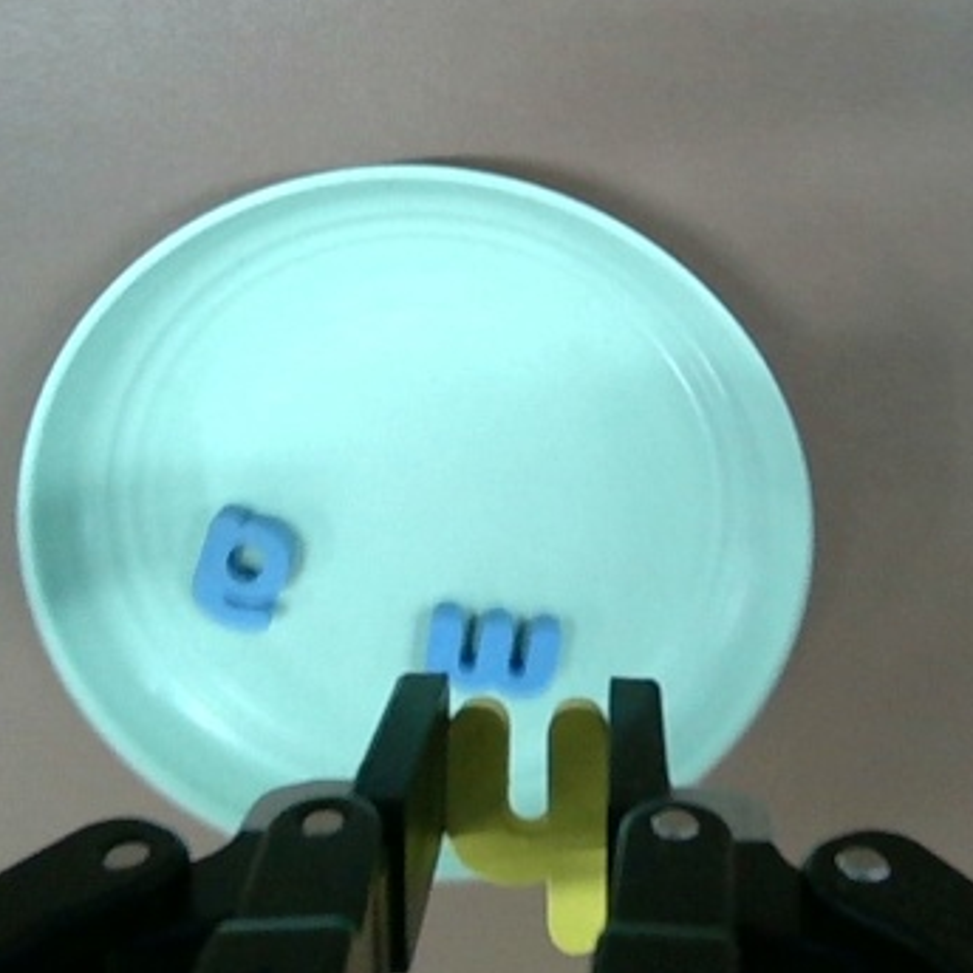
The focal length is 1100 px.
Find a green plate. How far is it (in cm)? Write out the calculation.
Location: (487, 403)
Opposite edges: (18, 513), (803, 469)
Span in pixels = √((803 − 18)² + (513 − 469)²) = 786 px
True span ≈ 19.5 cm
Distance from the camera = focal length × true span ÷ span in pixels = 1100 × 19.5 ÷ 786 = 27.3 cm
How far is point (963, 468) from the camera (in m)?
0.310
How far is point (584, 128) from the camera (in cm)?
27.5
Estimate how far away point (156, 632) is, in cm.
30.1
